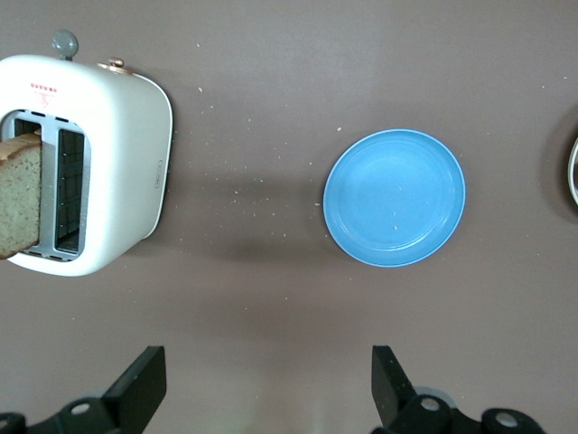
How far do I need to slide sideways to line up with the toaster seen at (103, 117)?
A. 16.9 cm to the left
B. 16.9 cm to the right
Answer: A. 16.9 cm to the left
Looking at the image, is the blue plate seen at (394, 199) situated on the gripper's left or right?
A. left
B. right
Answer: B. right
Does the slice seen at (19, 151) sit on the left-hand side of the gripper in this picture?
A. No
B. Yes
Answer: B. Yes
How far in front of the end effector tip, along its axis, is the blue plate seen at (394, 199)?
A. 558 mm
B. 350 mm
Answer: B. 350 mm
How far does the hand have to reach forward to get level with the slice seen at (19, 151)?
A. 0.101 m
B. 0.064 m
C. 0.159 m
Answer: C. 0.159 m
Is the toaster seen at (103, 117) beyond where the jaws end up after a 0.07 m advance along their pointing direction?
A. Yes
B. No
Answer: A. Yes
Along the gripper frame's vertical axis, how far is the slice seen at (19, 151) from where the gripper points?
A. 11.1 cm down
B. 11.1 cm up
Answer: B. 11.1 cm up
